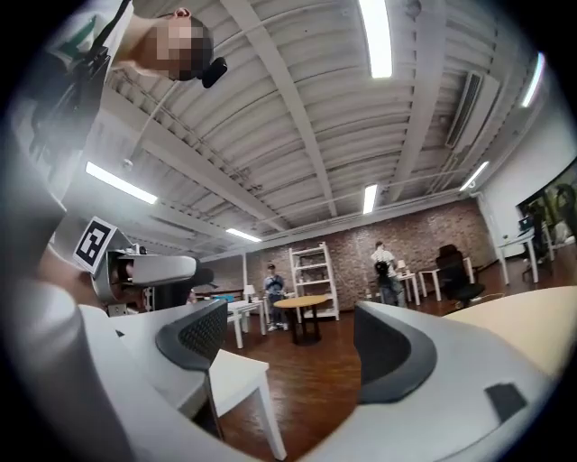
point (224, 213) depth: 347.7 centimeters
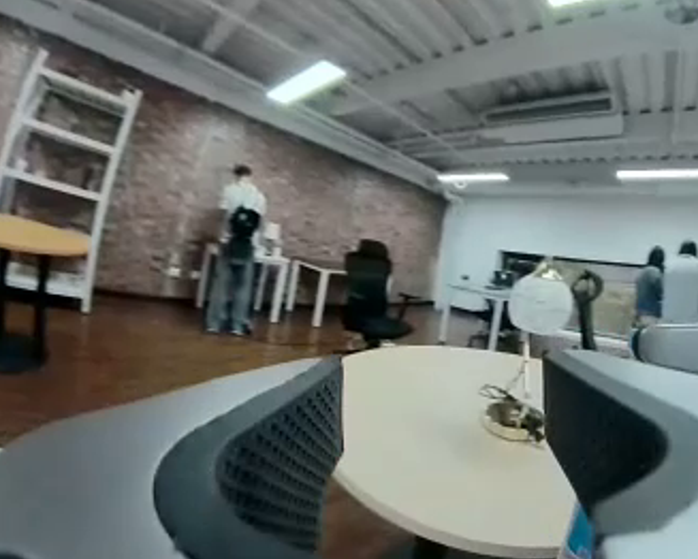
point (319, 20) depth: 239.8 centimeters
